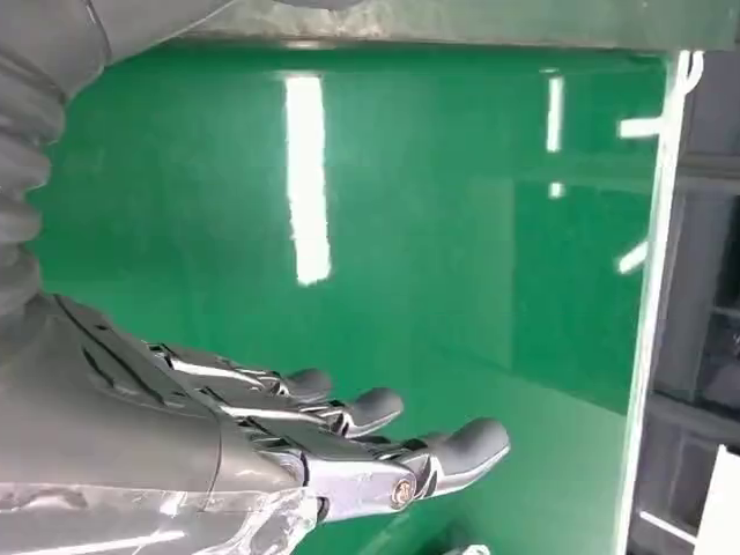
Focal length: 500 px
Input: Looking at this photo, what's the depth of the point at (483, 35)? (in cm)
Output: 26.5 centimeters, roughly.
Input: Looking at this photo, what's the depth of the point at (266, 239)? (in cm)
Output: 24.1 centimeters, roughly.
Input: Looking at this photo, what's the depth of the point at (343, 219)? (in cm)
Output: 26.9 centimeters, roughly.
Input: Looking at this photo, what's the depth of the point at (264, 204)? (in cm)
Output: 23.5 centimeters, roughly.
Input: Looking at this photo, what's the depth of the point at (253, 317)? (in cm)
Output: 24.3 centimeters, roughly.
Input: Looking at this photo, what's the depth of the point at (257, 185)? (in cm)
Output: 23.0 centimeters, roughly.
